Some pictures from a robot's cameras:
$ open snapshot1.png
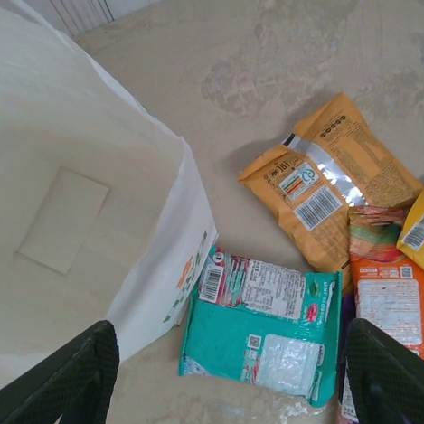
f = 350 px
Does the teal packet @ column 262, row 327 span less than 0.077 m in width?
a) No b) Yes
a) No

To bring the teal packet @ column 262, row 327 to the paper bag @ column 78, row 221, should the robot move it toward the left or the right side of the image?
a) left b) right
a) left

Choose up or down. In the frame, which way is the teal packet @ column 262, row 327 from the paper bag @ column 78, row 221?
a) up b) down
b) down

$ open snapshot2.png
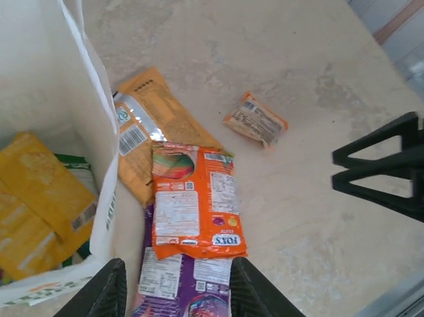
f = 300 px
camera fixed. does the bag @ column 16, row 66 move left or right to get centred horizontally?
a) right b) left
a) right

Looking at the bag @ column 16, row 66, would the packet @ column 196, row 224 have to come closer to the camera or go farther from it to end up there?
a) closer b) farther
a) closer

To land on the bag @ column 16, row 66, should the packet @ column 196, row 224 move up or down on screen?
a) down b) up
b) up

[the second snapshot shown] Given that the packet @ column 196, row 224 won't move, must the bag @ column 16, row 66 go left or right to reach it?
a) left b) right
b) right

